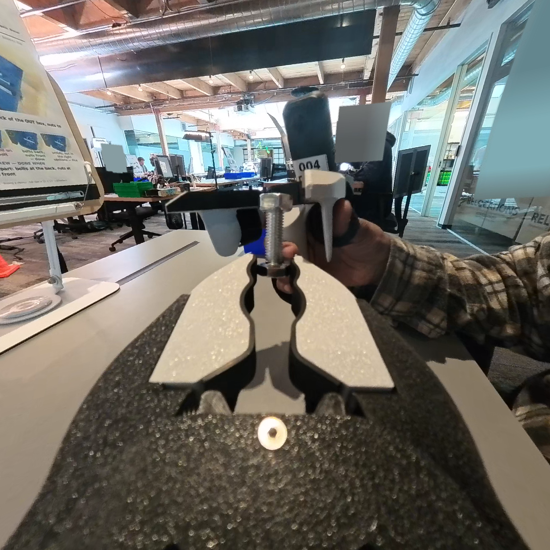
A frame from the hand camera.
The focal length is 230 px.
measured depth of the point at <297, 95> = 3.958 meters.
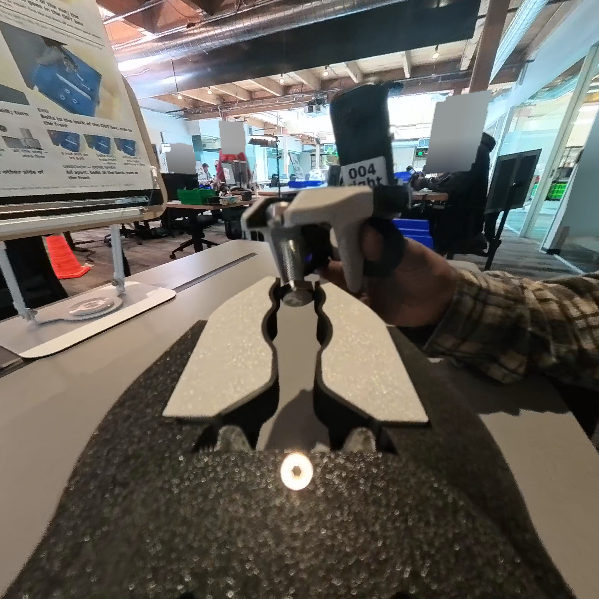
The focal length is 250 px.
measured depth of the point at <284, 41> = 3.630 meters.
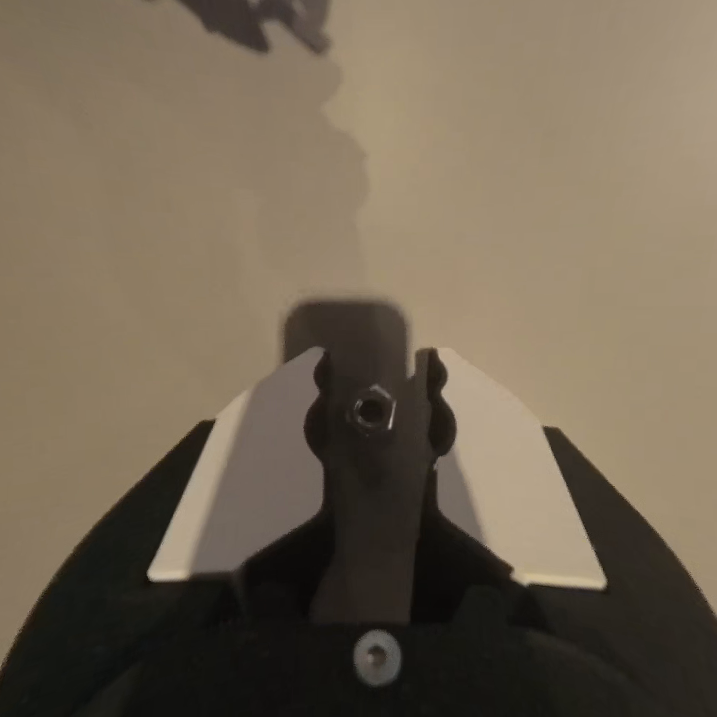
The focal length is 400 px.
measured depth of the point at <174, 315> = 0.165 meters.
